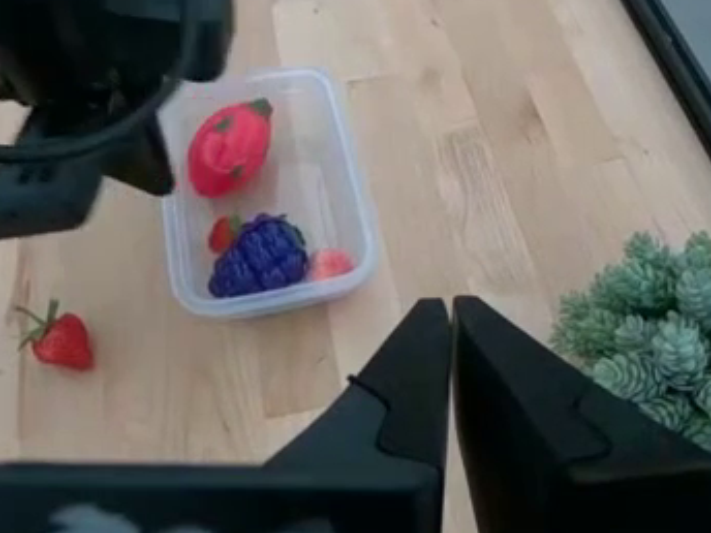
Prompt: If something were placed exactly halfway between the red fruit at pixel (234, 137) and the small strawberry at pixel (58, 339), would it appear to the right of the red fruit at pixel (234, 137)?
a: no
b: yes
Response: a

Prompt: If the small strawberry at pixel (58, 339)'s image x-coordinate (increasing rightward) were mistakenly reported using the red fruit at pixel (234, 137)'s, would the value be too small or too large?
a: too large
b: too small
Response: a

